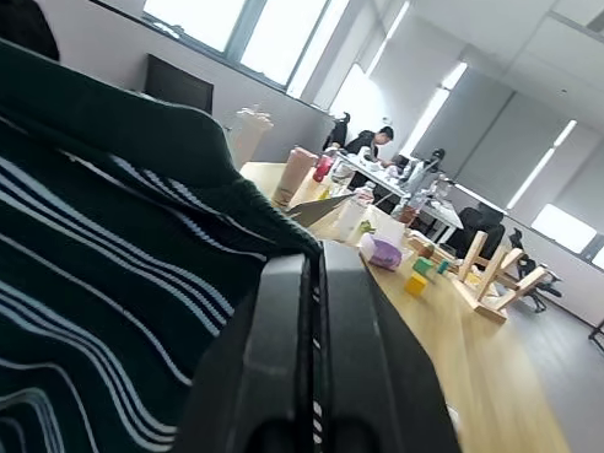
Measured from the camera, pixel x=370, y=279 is 8.0 cm away.
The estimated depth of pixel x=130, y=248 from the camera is 11.8 cm.
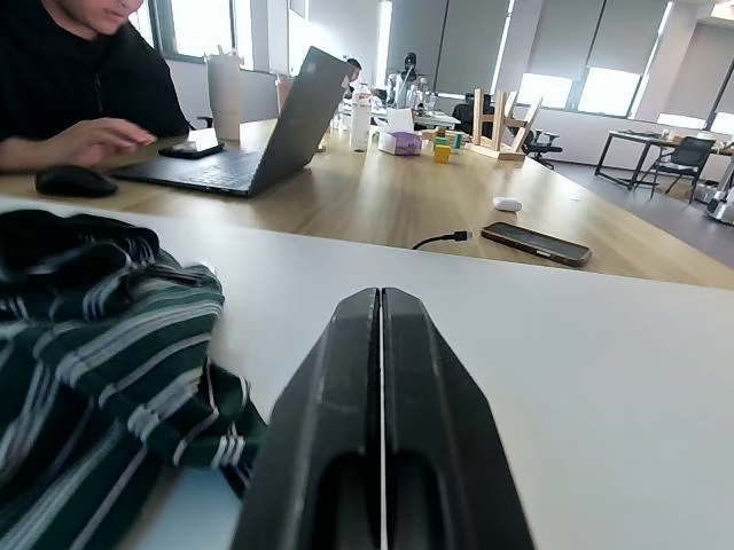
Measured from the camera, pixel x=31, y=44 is 63.2 cm away.
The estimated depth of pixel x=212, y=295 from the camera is 24.0 cm.
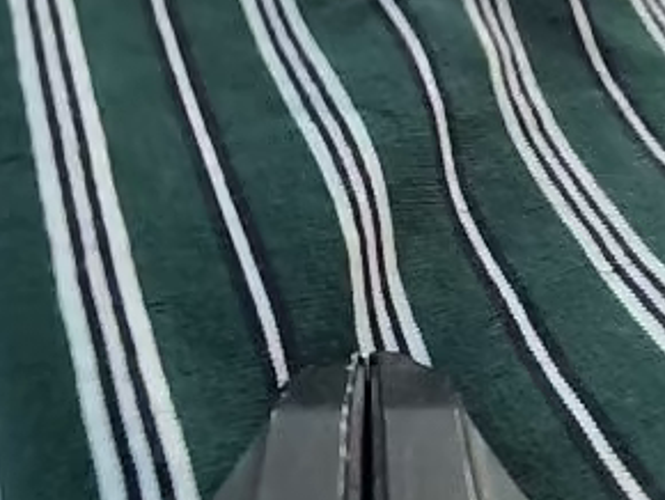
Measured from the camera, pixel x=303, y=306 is 10.8 cm away.
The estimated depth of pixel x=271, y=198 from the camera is 12.3 cm.
